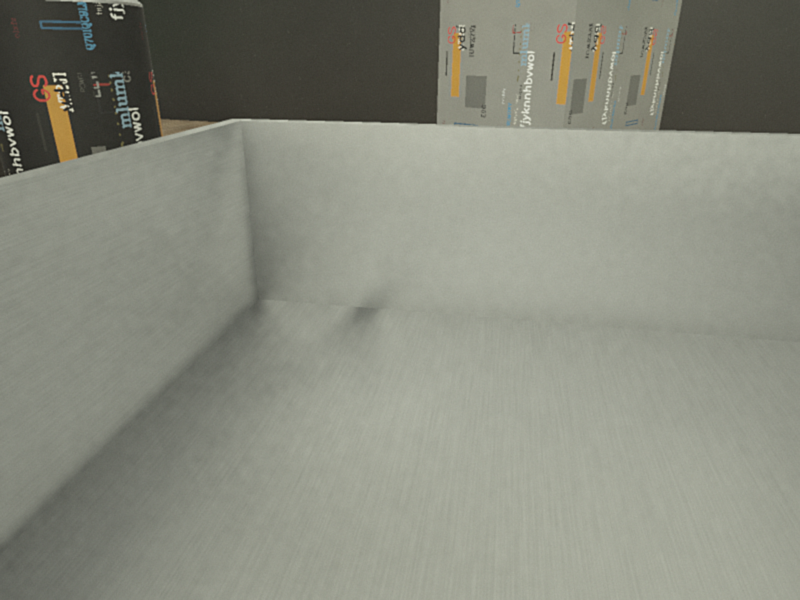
- Which lies at the greater depth: the spot at pixel <646, 573> or the spot at pixel <495, 217>?
- The spot at pixel <495, 217>.
- please estimate depth for the spot at pixel <650, 314>
Report lengths in cm. A rough figure will do. Don't use digits.
- Twenty-two centimetres.
- how far away is the spot at pixel <646, 343> from the spot at pixel <296, 218>
Report lengths in cm. A rough figure will do. Don't use digits.
- Fourteen centimetres.
- Please tell me the depth of the spot at pixel <704, 210> as seen from the camera. Report lengths in cm. A rough figure will do. Don't use digits.
- Twenty centimetres.
- How far is the spot at pixel <265, 354> from me, looking through this camera (cm)? A rough figure will do. Don't use digits.
- Twenty centimetres.
